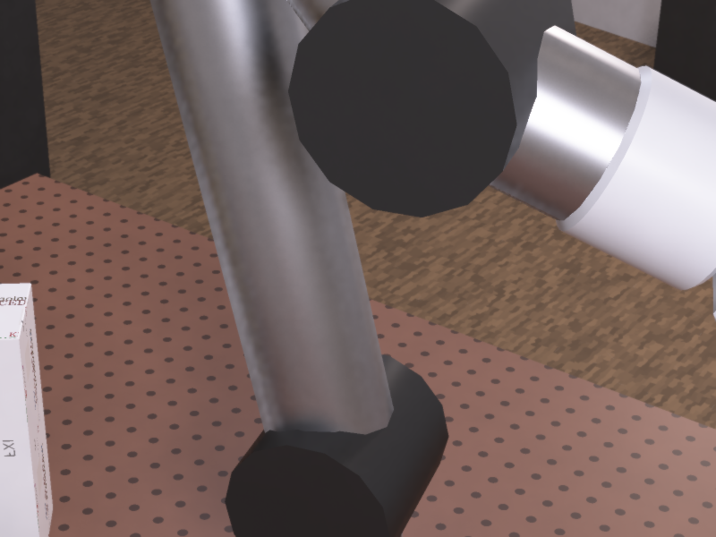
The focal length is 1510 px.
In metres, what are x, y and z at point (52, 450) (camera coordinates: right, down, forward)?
(-0.213, 0.127, 1.051)

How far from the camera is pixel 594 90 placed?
563 mm

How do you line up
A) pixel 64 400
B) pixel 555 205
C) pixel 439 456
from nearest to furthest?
pixel 555 205 → pixel 439 456 → pixel 64 400

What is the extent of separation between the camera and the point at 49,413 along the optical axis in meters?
1.091

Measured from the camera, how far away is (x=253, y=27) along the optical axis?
25.77 inches

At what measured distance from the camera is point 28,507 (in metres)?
0.911

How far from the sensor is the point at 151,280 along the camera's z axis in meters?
1.268

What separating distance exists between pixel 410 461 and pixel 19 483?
0.275 metres

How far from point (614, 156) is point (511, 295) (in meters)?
1.993

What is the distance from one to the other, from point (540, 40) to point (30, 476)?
1.562ft

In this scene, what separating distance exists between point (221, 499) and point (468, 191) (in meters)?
0.505

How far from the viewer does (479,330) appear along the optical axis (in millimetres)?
2443

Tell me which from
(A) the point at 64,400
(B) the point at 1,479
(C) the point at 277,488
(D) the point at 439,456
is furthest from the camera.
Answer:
(A) the point at 64,400

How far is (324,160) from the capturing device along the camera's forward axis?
0.568m

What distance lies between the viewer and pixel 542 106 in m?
0.558

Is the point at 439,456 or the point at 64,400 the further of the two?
the point at 64,400

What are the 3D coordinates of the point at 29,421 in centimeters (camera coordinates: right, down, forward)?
(-19.4, 9.0, 88.9)

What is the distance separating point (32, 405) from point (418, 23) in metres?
0.466

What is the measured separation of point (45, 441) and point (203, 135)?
35.4 centimetres

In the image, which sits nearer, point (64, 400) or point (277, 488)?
point (277, 488)

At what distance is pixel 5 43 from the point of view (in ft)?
8.443

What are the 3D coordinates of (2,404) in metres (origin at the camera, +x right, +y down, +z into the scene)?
(-0.206, 0.079, 0.875)
